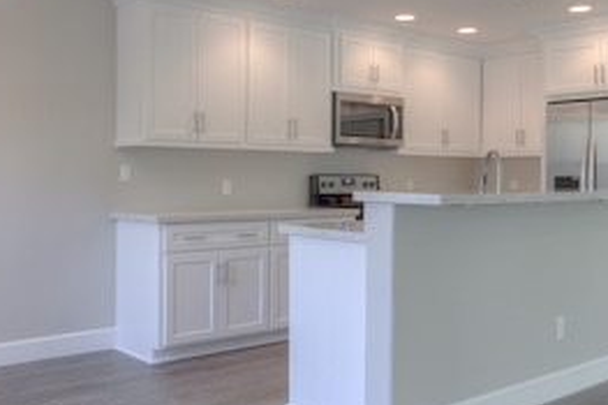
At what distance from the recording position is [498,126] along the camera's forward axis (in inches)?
265

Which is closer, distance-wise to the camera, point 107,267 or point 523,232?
point 523,232

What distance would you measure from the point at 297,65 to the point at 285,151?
638 mm

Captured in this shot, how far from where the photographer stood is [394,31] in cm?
606

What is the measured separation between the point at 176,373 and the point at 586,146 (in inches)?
134

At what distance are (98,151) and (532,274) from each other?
9.43ft

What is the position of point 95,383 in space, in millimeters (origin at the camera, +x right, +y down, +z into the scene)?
(-1144, 1000, 4200)

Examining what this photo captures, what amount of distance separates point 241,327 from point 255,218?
0.71 m

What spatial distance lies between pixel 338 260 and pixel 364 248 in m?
0.21

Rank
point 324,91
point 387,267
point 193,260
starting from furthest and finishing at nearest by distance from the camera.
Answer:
point 324,91, point 193,260, point 387,267

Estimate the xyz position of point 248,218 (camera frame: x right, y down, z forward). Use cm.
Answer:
(-35, 11, 492)

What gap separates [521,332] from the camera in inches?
142

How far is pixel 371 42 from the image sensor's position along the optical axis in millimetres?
5946

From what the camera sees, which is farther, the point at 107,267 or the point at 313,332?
the point at 107,267

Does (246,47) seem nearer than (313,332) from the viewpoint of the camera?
No

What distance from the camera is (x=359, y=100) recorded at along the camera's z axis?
5.87 metres

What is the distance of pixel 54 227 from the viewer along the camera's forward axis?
15.7ft

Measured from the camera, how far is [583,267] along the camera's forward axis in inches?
156

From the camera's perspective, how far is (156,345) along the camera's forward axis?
4.58 meters

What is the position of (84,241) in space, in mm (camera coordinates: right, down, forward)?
(-1410, 256, 4914)

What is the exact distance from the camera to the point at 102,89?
4.97 meters

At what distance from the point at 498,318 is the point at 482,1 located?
249cm

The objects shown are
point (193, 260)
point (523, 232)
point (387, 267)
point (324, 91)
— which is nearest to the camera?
point (387, 267)
